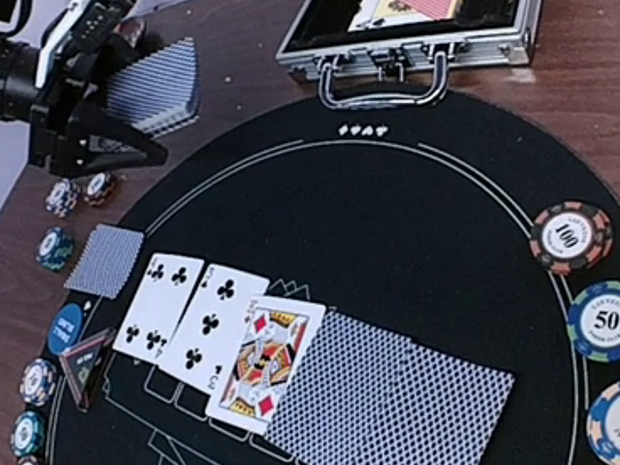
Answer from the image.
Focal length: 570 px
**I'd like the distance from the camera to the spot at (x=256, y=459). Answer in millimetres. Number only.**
311

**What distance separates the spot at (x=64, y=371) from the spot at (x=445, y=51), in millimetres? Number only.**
391

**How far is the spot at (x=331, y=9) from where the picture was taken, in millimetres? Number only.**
468

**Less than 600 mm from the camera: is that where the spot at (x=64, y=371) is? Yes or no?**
yes

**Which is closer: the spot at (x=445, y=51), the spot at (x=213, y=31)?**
spot at (x=445, y=51)

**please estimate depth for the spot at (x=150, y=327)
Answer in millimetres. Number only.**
412

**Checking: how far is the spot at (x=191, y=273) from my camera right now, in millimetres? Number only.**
418

